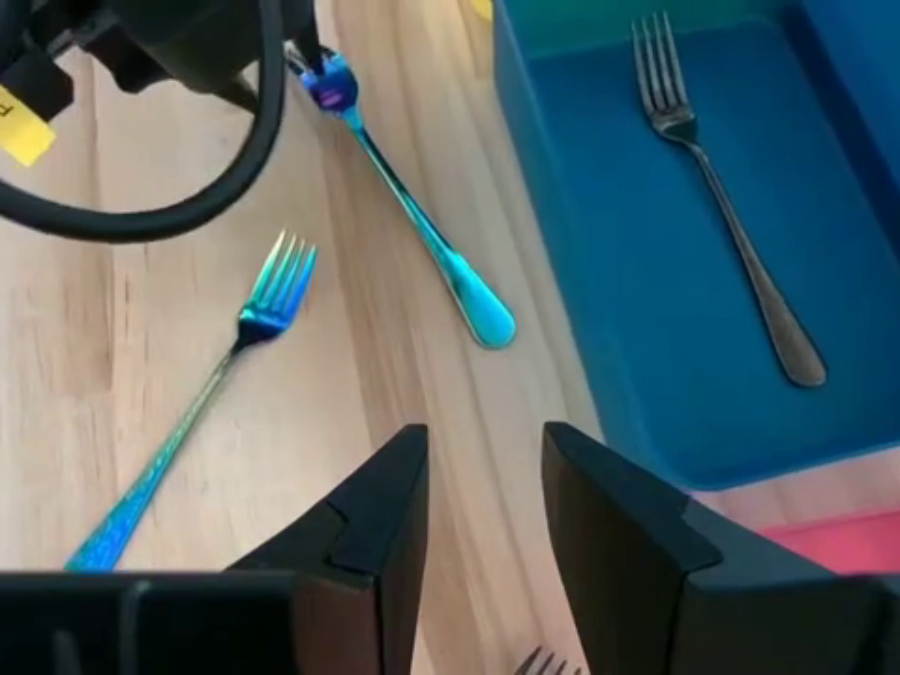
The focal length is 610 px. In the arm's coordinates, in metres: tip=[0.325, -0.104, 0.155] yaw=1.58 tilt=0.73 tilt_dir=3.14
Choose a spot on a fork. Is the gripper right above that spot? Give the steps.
Fork: at (278, 291)
Spot straight below the gripper: (456, 520)
Offset right in the picture ~ -0.084 m
Offset up in the picture ~ 0.104 m
Picture right, in the arm's axes = (cos(yaw), sin(yaw)) = (cos(1.58), sin(1.58)) = (-0.009, 1.000)
Picture up, in the arm's axes = (-sin(yaw), cos(yaw)) = (-1.000, -0.009)
Move = offset right * picture right + offset up * picture up = -0.084 * (-0.009, 1.000) + 0.104 * (-1.000, -0.009) = (-0.103, -0.085) m
Target = tip + move = (0.325, -0.104) + (-0.103, -0.085) = (0.222, -0.189) m
Length of the move = sqrt((-0.103)**2 + (-0.085)**2) = 0.134 m
Lined up (within 0.02 m)? 0.134 >= 0.02, so no
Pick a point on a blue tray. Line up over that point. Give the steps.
Blue tray: at (878, 179)
Spot straight below the gripper: (456, 520)
Offset right in the picture ~ 0.211 m
Offset up in the picture ~ 0.163 m
Picture right, in the arm's axes = (cos(yaw), sin(yaw)) = (cos(1.58), sin(1.58)) = (-0.009, 1.000)
Picture up, in the arm's axes = (-sin(yaw), cos(yaw)) = (-1.000, -0.009)
Move = offset right * picture right + offset up * picture up = 0.211 * (-0.009, 1.000) + 0.163 * (-1.000, -0.009) = (-0.165, 0.210) m
Target = tip + move = (0.325, -0.104) + (-0.165, 0.210) = (0.160, 0.106) m
Length of the move = sqrt((-0.165)**2 + 0.210**2) = 0.267 m
Lined up before moving (within 0.02 m)? 0.267 >= 0.02, so no
